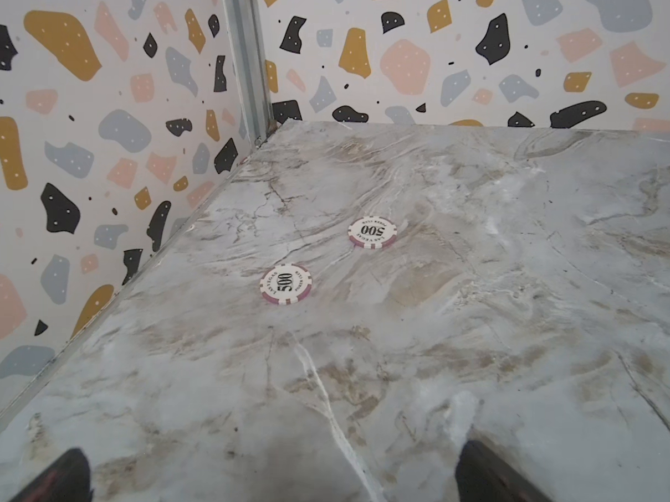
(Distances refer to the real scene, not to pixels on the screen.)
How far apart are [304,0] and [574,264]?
389 millimetres

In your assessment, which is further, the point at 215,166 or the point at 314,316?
the point at 215,166

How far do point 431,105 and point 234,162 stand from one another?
0.872 feet

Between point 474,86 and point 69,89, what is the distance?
16.53 inches

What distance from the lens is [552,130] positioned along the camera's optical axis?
0.441 m

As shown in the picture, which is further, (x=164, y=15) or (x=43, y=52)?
(x=164, y=15)

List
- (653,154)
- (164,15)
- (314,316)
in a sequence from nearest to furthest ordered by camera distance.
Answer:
1. (314,316)
2. (164,15)
3. (653,154)

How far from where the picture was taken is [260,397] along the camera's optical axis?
0.708 feet

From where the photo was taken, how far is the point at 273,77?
0.519m

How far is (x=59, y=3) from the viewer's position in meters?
0.267

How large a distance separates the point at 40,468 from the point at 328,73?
0.479 m

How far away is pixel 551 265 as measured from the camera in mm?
290

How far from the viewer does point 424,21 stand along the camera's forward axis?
0.439 m

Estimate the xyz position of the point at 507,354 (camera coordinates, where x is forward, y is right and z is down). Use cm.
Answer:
(23.6, 9.7, 5.7)

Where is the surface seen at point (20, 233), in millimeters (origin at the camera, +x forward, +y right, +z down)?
(256, -246, -13)

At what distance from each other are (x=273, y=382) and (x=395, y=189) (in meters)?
0.219

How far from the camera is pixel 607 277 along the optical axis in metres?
0.280

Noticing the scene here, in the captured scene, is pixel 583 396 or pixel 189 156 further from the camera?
pixel 189 156

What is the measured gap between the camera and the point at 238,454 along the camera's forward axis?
19.1 centimetres

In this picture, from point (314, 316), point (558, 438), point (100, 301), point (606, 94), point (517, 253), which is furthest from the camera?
point (606, 94)

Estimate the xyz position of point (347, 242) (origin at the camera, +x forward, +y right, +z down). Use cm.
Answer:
(31.7, 0.7, -0.6)

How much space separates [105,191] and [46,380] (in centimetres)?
17.0

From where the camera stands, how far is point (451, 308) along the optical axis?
263 millimetres
